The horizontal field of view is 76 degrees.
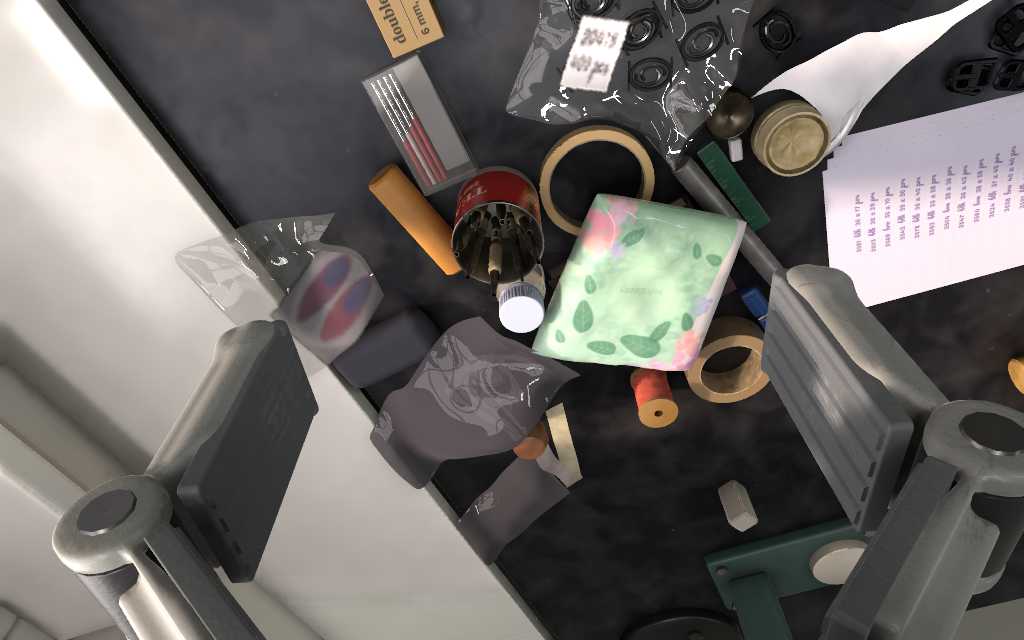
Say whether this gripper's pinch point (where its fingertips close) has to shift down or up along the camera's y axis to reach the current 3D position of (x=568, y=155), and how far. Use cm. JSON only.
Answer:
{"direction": "up", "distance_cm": 13.2}

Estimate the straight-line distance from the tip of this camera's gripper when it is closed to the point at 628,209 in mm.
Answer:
360

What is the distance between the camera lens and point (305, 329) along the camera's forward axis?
556 mm

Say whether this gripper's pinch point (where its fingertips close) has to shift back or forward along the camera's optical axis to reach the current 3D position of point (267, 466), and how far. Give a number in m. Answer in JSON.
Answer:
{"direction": "back", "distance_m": 0.020}

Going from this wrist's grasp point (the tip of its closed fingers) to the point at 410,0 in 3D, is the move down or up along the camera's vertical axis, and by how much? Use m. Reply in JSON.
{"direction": "up", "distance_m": 0.211}

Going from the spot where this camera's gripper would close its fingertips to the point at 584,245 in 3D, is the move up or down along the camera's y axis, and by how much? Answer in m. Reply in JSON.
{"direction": "up", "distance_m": 0.061}

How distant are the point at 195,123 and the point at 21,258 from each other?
0.626ft

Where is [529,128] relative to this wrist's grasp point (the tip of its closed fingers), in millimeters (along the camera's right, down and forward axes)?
(9, -150, 358)

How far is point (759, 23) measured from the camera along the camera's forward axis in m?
0.454

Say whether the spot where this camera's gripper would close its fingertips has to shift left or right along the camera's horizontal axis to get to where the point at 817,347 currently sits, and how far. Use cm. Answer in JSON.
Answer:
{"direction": "right", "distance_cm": 4.7}

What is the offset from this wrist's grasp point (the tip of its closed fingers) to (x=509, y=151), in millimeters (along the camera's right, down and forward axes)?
(-6, -135, 368)

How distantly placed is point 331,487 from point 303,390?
0.596m

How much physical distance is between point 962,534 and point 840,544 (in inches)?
30.93

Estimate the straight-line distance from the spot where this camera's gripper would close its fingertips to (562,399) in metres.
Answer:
0.524

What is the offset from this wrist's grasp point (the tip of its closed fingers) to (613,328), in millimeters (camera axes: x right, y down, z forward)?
(79, 3, 393)

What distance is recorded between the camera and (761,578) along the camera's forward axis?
2.567 feet

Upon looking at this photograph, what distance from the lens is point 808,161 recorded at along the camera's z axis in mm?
485

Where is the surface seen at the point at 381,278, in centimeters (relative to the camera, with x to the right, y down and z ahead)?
(-11.4, -3.6, 56.8)

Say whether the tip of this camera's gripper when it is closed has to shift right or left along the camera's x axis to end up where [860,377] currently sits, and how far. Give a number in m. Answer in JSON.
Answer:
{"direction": "right", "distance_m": 0.049}

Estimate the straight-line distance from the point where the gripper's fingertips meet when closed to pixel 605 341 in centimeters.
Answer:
40.6
